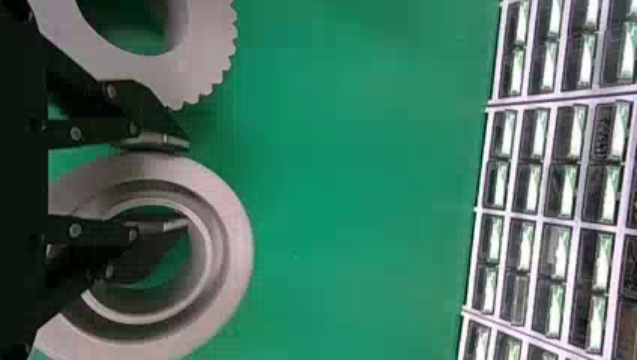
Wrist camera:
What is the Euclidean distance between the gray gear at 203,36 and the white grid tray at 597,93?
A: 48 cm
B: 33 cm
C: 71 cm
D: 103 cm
A
